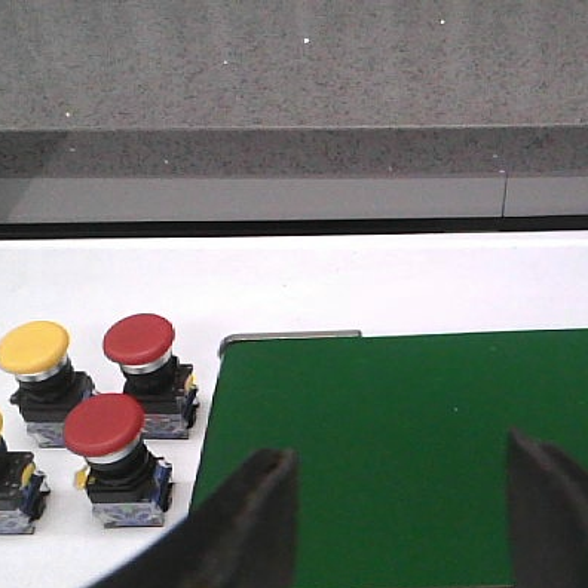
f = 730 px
I'm curious how wide the red button at pixel [106, 422] is. Tell me briefly. -> 1.5 inches, roughly.
